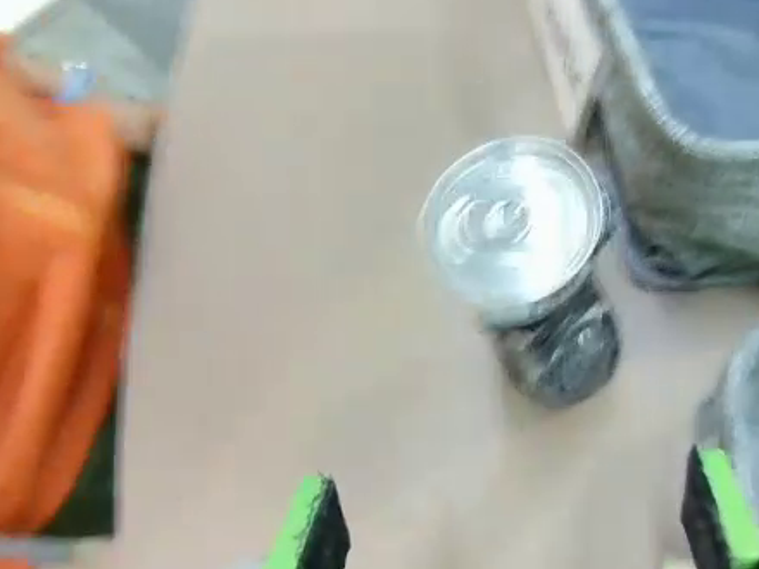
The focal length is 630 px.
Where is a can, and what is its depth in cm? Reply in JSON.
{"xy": [516, 216], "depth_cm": 18.2}
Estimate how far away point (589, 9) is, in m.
0.255
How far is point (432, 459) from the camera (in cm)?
29.6
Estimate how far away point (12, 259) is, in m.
0.346
